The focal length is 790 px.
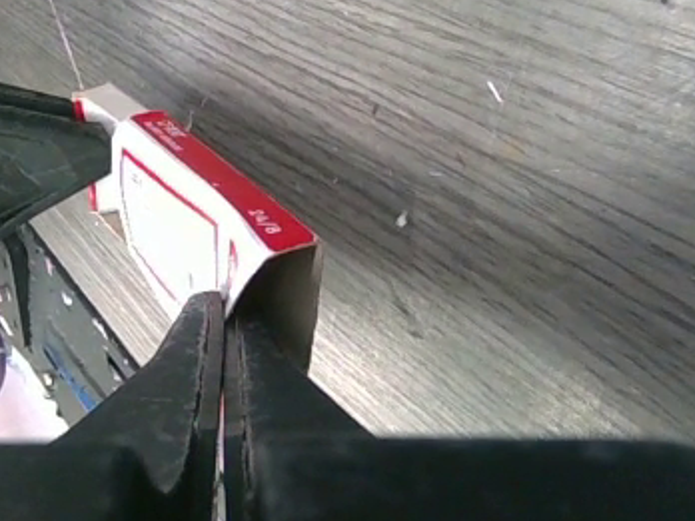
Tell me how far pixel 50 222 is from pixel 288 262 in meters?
0.23

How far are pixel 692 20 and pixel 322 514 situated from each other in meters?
0.08

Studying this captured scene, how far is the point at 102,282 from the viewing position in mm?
297

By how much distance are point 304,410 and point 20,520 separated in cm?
6.0

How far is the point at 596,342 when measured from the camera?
0.388 ft

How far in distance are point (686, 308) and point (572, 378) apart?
0.02m

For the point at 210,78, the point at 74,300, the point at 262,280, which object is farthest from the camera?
the point at 74,300

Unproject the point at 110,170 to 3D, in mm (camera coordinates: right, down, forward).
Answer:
(-63, -24, 200)

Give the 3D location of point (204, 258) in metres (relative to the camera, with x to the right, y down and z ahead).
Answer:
(-0.027, 0.000, 0.148)

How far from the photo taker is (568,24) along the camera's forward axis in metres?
0.10

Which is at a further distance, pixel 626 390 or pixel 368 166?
pixel 368 166

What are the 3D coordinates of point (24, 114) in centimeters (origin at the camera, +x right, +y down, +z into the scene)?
(-8.1, -3.7, 18.7)

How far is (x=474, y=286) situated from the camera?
13.4 cm

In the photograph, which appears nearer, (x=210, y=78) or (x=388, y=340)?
(x=388, y=340)

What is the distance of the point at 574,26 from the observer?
10.4 centimetres

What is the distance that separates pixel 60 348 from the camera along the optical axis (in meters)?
0.38

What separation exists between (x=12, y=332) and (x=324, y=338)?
312 millimetres

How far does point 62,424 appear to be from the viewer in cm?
41.3

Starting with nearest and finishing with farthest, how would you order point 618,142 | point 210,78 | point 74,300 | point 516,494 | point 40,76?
point 516,494 < point 618,142 < point 210,78 < point 40,76 < point 74,300

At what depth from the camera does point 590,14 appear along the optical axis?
0.10 meters

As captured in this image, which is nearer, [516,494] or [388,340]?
[516,494]

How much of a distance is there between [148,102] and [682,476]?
0.648 feet

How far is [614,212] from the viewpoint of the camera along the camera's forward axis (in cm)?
10.9
